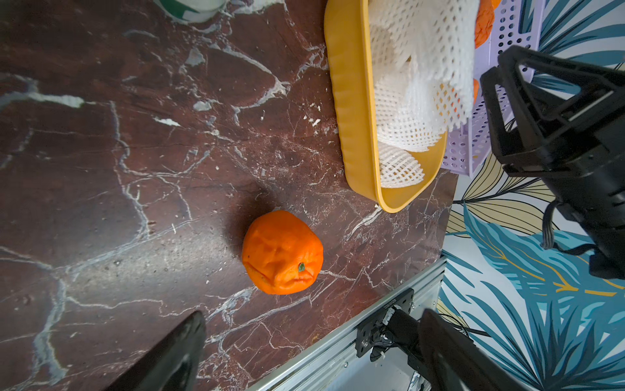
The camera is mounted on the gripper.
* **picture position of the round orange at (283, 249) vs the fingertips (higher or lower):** higher
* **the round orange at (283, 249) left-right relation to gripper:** left
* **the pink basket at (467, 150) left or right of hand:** right
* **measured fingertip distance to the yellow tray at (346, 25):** 0.22m
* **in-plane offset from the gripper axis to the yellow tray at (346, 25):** right by 0.03m; up by 0.13m
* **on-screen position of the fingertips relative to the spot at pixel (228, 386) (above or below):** above
